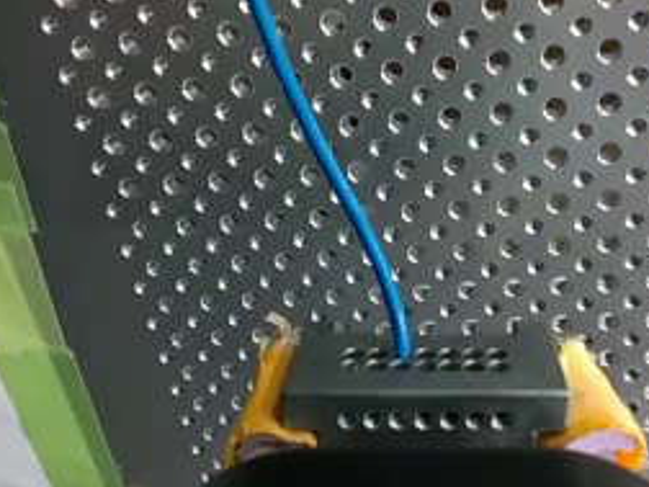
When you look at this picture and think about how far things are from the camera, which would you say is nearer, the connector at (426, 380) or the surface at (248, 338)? the connector at (426, 380)
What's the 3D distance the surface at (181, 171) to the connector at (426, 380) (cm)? 24.3 centimetres
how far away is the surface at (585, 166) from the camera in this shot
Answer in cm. 29.7 centimetres
